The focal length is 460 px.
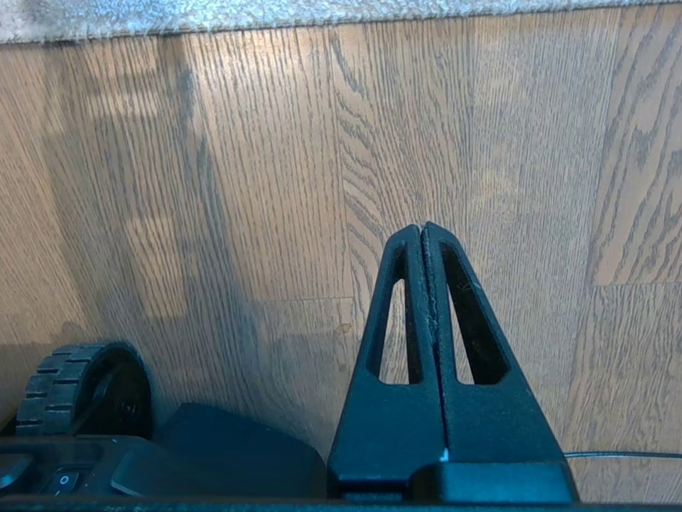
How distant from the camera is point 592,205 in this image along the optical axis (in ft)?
1.400

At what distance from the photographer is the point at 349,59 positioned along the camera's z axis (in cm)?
40.1

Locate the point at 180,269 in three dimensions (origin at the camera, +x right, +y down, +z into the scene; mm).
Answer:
(-169, 14, 503)

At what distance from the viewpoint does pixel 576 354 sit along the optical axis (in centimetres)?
49.2

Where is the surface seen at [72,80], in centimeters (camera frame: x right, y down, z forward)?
(-23.9, -15.8, 43.4)

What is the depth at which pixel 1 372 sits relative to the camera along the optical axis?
0.584 meters

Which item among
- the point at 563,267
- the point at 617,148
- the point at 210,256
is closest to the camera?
the point at 617,148

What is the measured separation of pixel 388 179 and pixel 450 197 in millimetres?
63

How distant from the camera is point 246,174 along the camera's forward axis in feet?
1.489

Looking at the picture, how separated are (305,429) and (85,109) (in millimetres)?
419

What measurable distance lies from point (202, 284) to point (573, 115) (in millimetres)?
406

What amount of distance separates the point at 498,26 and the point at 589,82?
96mm

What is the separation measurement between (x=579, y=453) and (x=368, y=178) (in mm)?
435

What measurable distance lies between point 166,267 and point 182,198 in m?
0.081

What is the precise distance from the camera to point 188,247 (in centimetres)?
49.2

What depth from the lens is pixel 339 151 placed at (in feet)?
1.425

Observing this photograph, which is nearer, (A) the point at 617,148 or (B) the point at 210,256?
(A) the point at 617,148

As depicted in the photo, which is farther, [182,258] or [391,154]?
[182,258]

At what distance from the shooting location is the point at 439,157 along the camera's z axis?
1.396 ft

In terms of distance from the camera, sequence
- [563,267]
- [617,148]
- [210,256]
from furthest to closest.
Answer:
[210,256], [563,267], [617,148]

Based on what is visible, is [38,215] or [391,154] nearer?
[391,154]

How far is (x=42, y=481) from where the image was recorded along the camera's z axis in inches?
14.06

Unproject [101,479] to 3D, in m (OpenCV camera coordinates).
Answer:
(-0.170, 0.160, 0.343)
